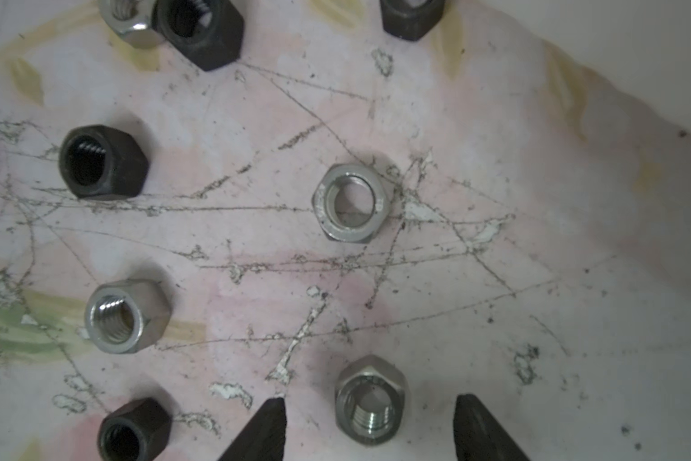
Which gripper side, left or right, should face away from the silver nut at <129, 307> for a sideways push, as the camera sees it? right
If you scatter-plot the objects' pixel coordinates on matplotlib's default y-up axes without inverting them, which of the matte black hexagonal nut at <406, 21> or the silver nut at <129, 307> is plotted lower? the matte black hexagonal nut
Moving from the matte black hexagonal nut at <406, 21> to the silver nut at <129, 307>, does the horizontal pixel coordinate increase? no
